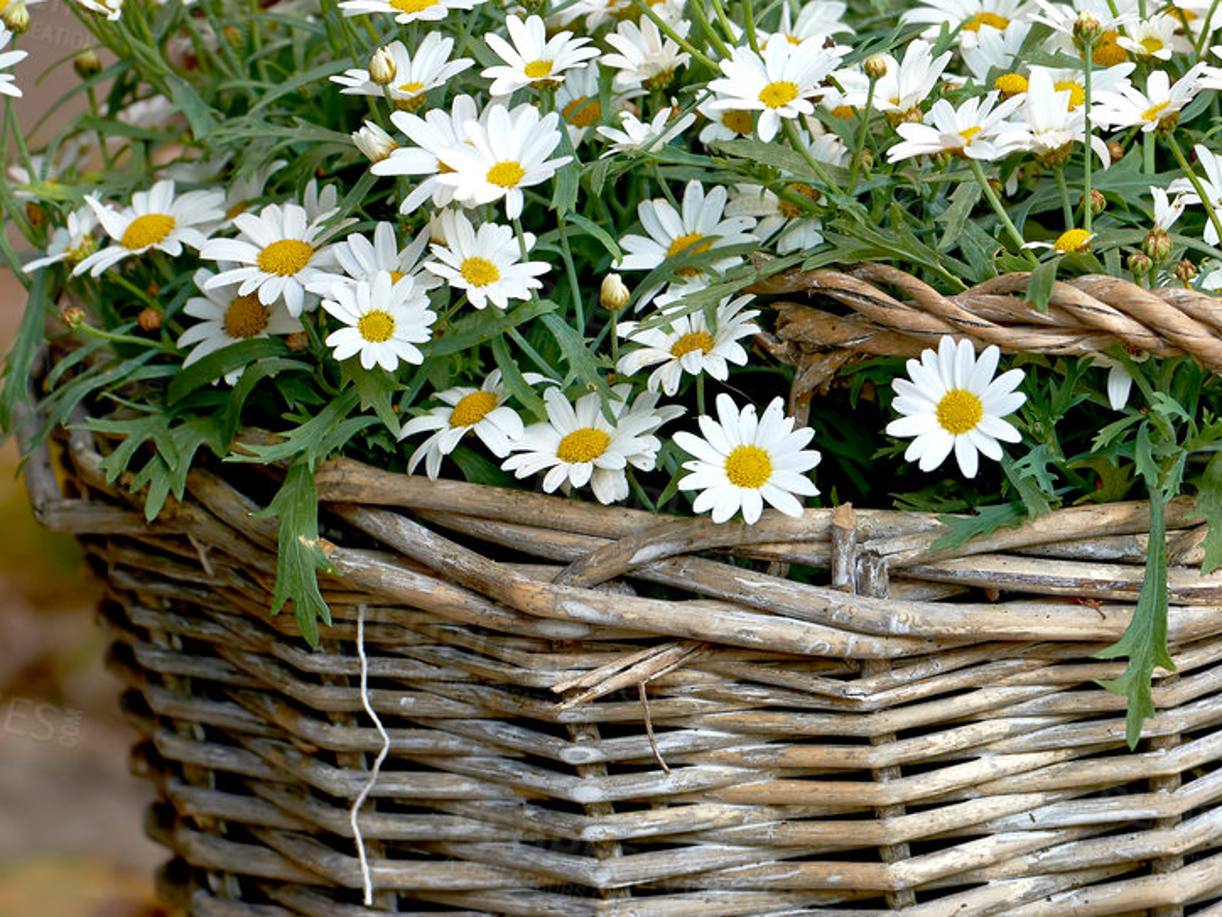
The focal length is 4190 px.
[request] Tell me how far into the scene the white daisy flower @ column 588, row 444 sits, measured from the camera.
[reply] It's roughly 86 cm from the lens.
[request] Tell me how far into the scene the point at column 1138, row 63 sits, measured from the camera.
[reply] It's roughly 88 cm from the lens.
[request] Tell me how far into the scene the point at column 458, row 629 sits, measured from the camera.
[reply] It's roughly 87 cm from the lens.
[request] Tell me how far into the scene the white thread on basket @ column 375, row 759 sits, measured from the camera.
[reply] It's roughly 89 cm from the lens.
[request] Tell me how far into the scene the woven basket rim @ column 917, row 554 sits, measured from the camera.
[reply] It's roughly 85 cm from the lens.
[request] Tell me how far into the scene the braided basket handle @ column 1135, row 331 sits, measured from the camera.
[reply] It's roughly 84 cm from the lens.
